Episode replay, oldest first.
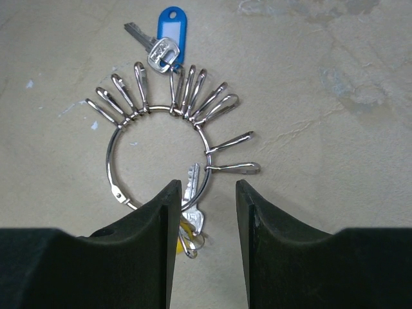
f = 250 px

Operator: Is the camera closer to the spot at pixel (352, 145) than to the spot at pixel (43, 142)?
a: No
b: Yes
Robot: b: Yes
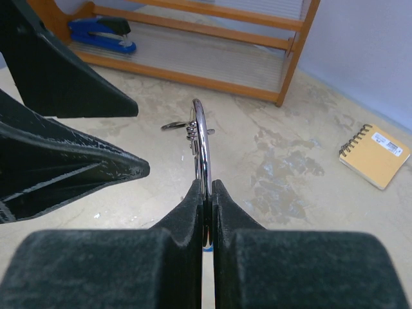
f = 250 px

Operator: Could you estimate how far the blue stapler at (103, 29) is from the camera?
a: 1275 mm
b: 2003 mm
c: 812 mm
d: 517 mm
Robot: d: 517 mm
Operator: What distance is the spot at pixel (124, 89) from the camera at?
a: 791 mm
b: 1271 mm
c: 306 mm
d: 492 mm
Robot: d: 492 mm
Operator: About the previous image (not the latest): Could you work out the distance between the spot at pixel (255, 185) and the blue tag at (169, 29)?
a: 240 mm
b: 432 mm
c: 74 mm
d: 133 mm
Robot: d: 133 mm
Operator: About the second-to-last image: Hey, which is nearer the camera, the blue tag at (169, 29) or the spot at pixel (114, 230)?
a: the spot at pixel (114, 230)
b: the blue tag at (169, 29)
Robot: a: the spot at pixel (114, 230)
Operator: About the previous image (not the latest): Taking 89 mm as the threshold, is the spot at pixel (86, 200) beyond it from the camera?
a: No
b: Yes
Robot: b: Yes
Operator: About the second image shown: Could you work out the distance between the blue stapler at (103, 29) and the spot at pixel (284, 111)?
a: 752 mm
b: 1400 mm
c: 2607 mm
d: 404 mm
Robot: d: 404 mm
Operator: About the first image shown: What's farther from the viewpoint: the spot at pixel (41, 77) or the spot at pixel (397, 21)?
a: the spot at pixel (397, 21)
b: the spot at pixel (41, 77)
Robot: b: the spot at pixel (41, 77)
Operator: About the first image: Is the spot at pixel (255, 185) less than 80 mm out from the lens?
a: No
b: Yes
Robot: a: No
